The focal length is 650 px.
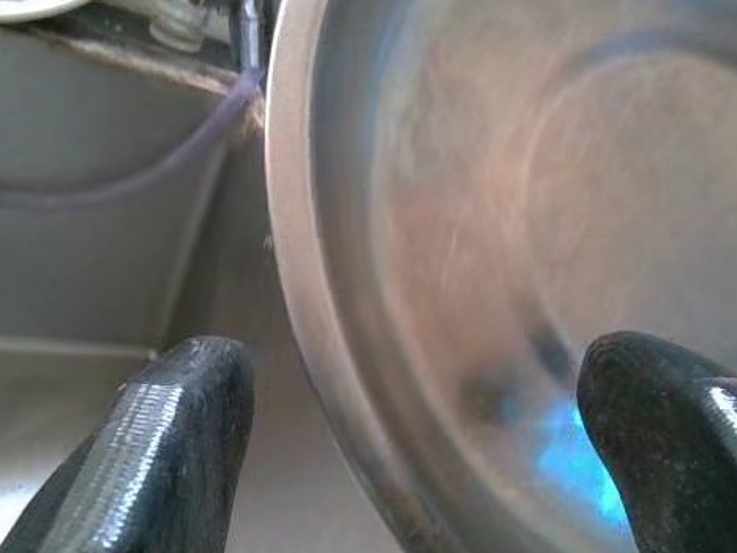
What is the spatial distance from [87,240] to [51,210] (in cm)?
3.0

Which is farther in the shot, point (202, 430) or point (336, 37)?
point (336, 37)

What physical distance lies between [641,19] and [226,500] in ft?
0.460

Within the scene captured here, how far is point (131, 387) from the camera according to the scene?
75mm

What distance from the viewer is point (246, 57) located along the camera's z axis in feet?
0.815

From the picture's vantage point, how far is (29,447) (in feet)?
1.228

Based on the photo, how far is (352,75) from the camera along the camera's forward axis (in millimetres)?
118

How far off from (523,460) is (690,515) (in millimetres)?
49

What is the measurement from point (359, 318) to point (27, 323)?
15.37 inches

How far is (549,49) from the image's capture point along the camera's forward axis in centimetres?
14.4

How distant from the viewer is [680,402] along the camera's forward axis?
0.074 metres

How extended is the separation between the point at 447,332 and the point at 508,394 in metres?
0.018

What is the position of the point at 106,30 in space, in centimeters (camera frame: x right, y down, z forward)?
(-14.5, -13.6, 35.3)

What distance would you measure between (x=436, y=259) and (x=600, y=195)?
0.047 m

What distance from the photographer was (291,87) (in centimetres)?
10.3

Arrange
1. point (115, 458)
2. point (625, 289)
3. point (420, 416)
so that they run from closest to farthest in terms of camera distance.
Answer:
1. point (115, 458)
2. point (420, 416)
3. point (625, 289)

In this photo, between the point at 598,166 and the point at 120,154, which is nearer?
the point at 598,166

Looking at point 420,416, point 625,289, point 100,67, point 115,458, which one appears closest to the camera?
point 115,458

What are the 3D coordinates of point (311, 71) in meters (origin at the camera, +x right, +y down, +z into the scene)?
(-0.009, -0.034, 0.105)

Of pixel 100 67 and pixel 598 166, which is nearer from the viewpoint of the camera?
pixel 598 166

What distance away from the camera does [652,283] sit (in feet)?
0.471

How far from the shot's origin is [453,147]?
13.4cm

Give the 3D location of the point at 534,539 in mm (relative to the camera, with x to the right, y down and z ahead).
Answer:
(29, 46, 107)
